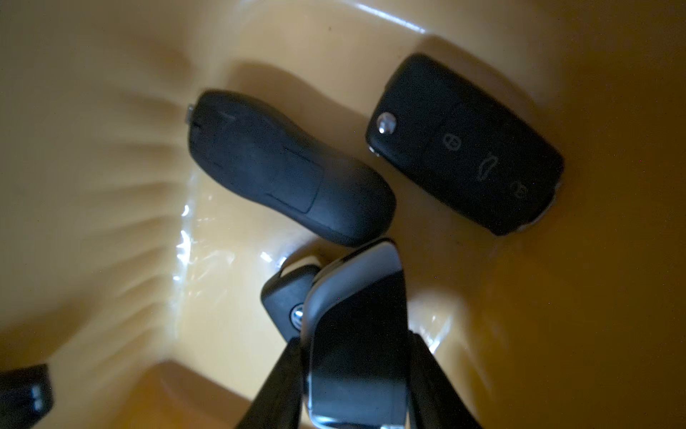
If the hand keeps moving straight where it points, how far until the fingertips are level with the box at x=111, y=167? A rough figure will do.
1 centimetre in the pointing direction.
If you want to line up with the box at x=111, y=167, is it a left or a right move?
I'd say left.
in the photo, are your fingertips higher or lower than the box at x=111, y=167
In the photo, the fingertips appear lower than the box at x=111, y=167.
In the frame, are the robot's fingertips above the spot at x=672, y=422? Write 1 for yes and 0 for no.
1.
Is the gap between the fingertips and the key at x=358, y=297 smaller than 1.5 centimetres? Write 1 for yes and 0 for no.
0
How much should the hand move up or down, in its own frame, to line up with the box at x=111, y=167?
Move 6.6 centimetres up.
